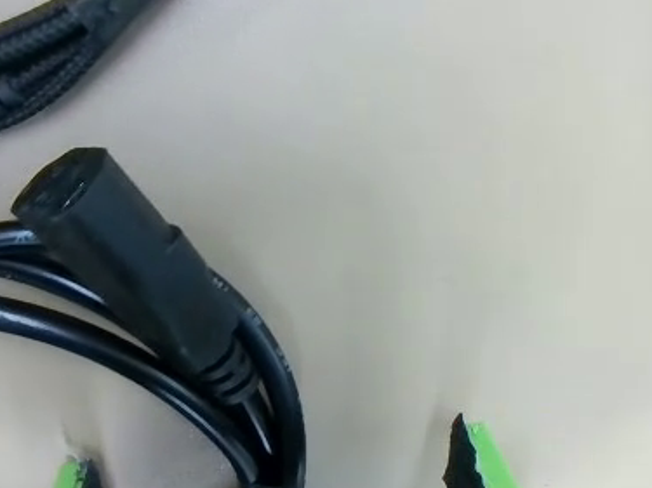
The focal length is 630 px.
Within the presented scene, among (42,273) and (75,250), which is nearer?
(75,250)

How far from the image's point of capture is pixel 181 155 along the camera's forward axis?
12.6cm

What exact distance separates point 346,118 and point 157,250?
5.0cm

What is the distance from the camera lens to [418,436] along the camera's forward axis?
0.511ft

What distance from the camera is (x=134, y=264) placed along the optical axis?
0.099m

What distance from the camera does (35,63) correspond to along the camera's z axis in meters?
0.106

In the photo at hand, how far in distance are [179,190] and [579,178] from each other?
9.3 centimetres

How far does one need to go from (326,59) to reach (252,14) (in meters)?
0.017

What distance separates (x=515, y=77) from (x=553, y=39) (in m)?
0.014

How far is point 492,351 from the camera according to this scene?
0.153 meters

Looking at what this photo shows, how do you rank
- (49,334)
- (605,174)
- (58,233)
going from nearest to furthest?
(58,233)
(49,334)
(605,174)

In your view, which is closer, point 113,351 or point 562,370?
point 113,351

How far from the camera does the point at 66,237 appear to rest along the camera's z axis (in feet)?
0.304

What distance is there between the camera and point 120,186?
0.315 feet

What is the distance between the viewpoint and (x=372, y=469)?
156 mm

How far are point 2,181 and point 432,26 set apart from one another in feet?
0.313

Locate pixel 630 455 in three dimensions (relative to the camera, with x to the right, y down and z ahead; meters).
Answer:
(0.097, 0.064, 0.175)

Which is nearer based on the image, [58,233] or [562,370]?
[58,233]

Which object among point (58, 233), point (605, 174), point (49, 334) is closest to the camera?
point (58, 233)

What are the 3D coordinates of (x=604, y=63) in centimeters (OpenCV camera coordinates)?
(6.6, -4.4, 13.6)

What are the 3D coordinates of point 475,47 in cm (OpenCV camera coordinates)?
(3.2, -4.3, 13.0)

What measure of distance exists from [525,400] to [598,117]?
0.248 ft

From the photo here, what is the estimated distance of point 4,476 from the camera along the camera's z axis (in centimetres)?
13.8
